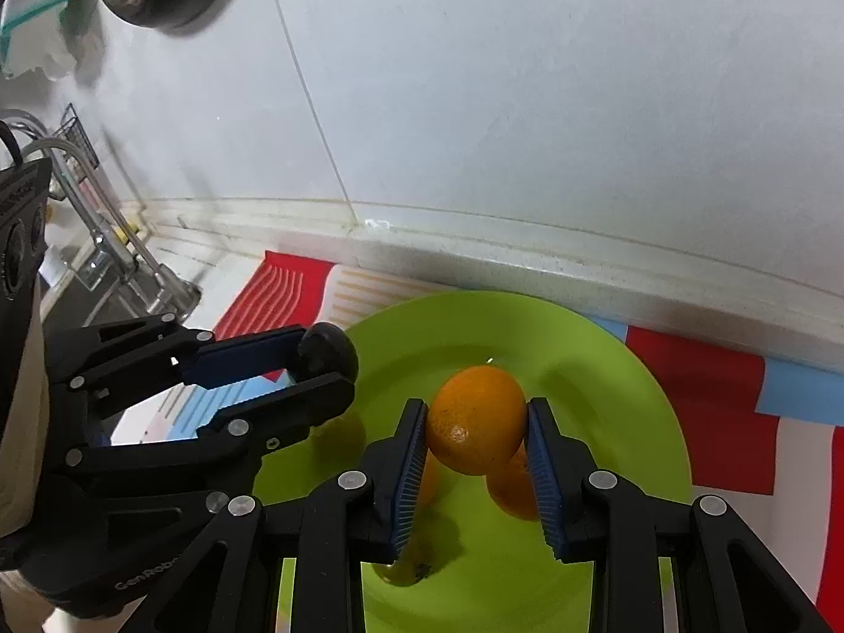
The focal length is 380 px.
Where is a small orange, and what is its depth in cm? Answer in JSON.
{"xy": [475, 423], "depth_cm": 10.1}
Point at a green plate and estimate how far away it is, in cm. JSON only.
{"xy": [506, 611], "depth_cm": 12.5}
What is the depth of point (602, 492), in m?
0.070
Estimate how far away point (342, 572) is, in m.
0.049
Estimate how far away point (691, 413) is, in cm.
17.0
